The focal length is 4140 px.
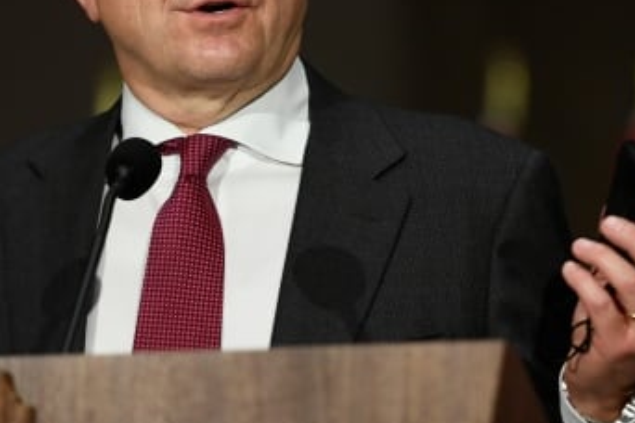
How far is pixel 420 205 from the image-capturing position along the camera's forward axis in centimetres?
451

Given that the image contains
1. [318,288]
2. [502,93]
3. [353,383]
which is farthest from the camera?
[502,93]

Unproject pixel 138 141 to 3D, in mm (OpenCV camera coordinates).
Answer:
(-175, -68, 4043)

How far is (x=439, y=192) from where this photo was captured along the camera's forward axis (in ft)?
14.8

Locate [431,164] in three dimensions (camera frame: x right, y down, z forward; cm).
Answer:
(13, -5, 460)

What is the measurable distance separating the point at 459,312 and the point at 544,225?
0.71ft

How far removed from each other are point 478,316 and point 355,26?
25.5 feet

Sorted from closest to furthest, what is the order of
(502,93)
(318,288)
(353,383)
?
(353,383), (318,288), (502,93)

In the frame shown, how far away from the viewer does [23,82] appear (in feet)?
41.1

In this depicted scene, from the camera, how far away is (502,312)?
437cm

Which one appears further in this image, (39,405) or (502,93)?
(502,93)

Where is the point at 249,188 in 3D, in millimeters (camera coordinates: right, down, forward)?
(-76, -26, 4621)

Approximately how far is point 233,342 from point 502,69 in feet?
25.4

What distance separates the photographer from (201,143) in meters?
4.62

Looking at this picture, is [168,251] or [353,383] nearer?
[353,383]

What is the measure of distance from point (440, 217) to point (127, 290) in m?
0.35

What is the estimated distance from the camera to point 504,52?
12.2 meters

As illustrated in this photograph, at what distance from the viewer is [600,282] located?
3737mm

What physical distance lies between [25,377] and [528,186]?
1298 millimetres

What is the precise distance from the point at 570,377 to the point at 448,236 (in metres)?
0.47

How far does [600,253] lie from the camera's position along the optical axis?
11.9 ft

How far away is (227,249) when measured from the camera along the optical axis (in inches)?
176
